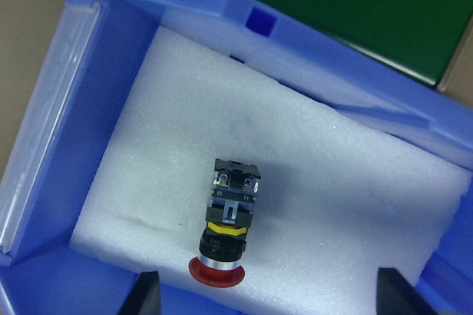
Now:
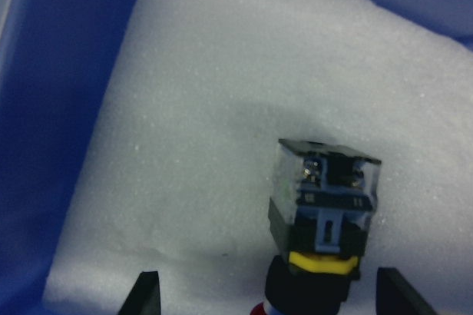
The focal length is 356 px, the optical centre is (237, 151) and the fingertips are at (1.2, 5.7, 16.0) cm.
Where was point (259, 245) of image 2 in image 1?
[201, 220]
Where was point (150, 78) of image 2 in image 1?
[142, 118]
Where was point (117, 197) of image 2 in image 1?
[118, 185]
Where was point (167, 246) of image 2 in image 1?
[146, 216]
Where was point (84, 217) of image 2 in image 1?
[98, 195]
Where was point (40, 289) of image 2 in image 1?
[69, 235]
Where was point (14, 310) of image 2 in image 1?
[54, 245]
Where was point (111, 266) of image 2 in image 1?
[112, 225]
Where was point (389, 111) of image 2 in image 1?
[286, 146]
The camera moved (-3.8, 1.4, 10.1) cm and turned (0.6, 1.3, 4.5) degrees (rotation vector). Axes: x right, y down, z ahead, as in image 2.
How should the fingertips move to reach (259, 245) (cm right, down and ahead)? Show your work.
Same point in image 1: (201, 220)
Lens distortion: small
With the camera's turn undone = (201, 220) rotated by (-0.6, -1.3, -4.5) degrees = (198, 227)
Parallax in x = 198 − 259 = -61 px
Pixels from centre = 198 − 237 = -39 px
Depth = (focal length × move right − pixels from centre × move ahead) / parallax = (356 × (-3.8) − (-39) × 10.1) / (-61) = (-1352.8 − (-393.9)) / (-61) = -958.9 / (-61) = 15.7 cm
Right of the camera = (x − centre x) × depth / focal length = (259 − 237) × 15.7 / 356 = 1.0 cm
Down from the camera = (y − centre y) × depth / focal length = (245 − 151) × 15.7 / 356 = 4.1 cm
From the fingertips = (right, down, depth) − fingertips = (1.0, 4.1, 15.7) − (1.2, 5.7, 16.0) = (-0.2, -1.6, -0.3) cm
Between the fingers? maybe
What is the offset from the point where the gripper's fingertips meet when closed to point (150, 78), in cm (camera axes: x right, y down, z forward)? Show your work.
Same point in image 1: (142, 118)
Lens distortion: small
With the camera's turn undone = (142, 118) rotated by (-0.6, -1.3, -4.5) degrees = (131, 129)
Parallax in y = 129 − 78 = 51 px
Pixels from centre = 129 − 151 = -22 px
Depth = (focal length × move down − pixels from centre × move ahead) / parallax = (356 × 1.4 − (-22) × 10.1) / 51 = (498.4 − (-222.2)) / 51 = 720.6 / 51 = 14.1 cm
Right of the camera = (x − centre x) × depth / focal length = (150 − 237) × 14.1 / 356 = -3.4 cm
Down from the camera = (y − centre y) × depth / focal length = (78 − 151) × 14.1 / 356 = -2.9 cm
From the fingertips = (right, down, depth) − fingertips = (-3.4, -2.9, 14.1) − (1.2, 5.7, 16.0) = (-4.6, -8.6, -1.9) cm
Between the fingers? no
